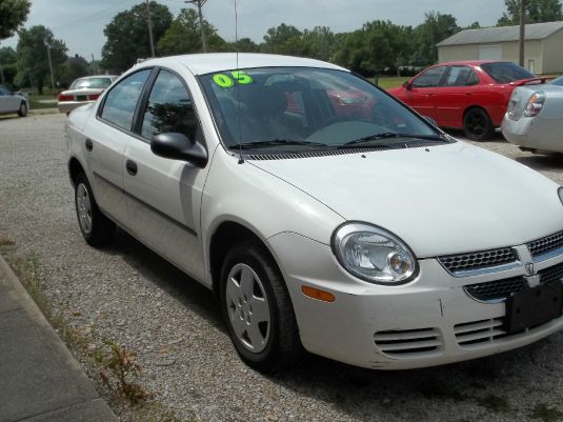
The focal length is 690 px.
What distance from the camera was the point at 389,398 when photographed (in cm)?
322

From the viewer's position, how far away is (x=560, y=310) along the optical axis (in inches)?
126

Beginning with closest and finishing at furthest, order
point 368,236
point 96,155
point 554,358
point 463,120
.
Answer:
point 368,236 < point 554,358 < point 96,155 < point 463,120

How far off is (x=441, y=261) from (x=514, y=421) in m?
0.77

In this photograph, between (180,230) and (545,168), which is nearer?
(180,230)

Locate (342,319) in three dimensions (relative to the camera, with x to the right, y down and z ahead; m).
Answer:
(0.26, 0.46, 2.94)

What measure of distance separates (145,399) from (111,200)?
2248 mm

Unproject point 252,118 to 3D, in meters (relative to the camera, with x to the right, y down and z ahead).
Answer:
(-0.17, -0.53, 3.98)

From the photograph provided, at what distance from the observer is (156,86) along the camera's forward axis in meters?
4.72

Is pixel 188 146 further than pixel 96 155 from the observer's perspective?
No

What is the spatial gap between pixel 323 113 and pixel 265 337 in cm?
150

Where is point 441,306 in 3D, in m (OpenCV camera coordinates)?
(0.67, 0.40, 2.88)

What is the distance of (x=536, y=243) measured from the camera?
3.13 metres

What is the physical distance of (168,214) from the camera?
4190 millimetres

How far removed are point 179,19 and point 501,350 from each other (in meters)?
78.8

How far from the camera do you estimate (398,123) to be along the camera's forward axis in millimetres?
4321

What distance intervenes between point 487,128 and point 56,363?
395 inches

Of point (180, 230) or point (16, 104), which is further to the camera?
point (16, 104)

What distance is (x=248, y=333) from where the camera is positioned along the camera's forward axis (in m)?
3.51

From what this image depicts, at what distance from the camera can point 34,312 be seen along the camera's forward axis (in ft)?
13.9

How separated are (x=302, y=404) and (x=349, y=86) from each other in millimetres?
2249

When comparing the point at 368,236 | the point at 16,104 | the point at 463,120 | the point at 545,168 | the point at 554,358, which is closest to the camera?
the point at 368,236

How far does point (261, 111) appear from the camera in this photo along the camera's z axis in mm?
4029
